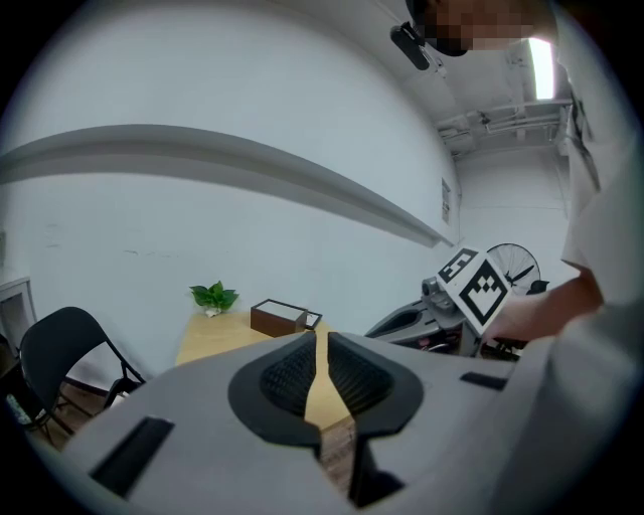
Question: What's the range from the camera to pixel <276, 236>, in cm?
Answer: About 75.6 centimetres

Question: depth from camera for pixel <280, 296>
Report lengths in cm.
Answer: About 79.9 centimetres

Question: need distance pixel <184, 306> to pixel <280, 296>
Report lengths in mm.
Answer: About 486 millimetres

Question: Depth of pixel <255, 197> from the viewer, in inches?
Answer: About 26.7 inches

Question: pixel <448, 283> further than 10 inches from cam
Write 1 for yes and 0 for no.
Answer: 0

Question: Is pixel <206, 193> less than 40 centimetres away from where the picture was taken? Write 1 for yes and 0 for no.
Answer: 0

